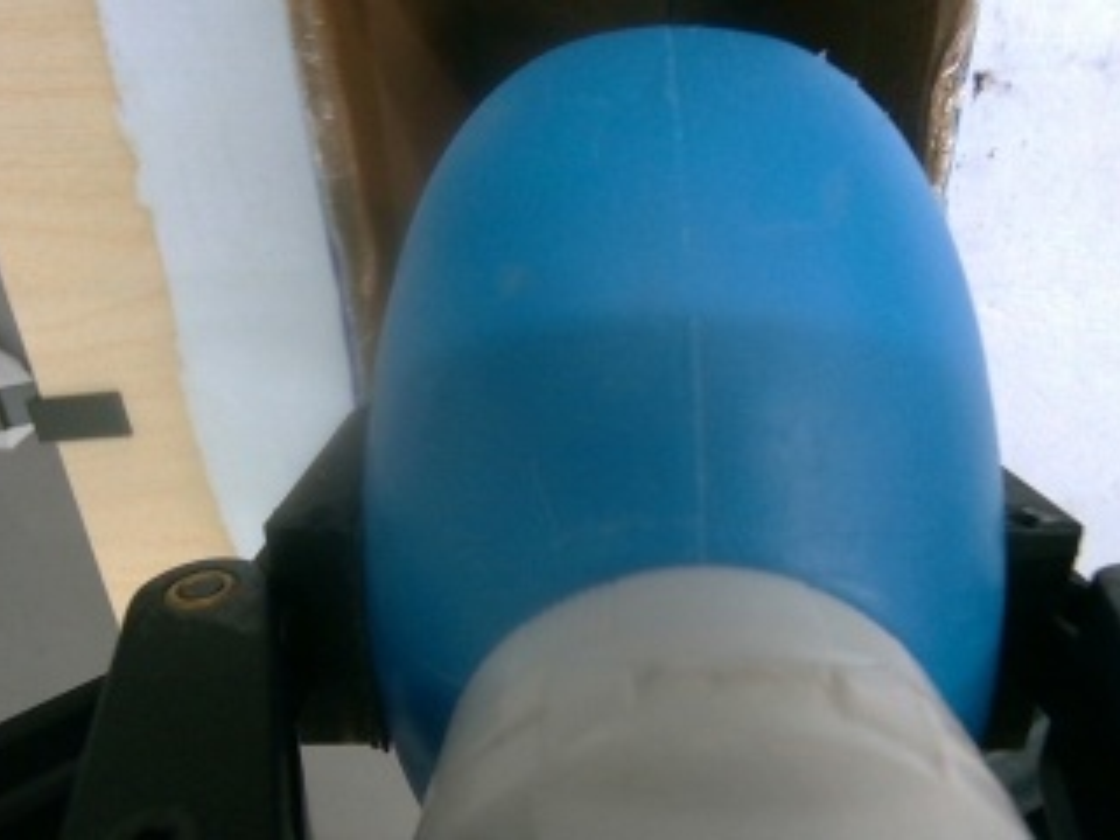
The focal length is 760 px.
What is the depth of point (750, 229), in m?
0.07
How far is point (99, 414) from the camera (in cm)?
34.0
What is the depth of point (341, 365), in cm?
31.2
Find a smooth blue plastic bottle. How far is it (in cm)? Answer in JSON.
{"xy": [680, 369], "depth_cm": 6.7}
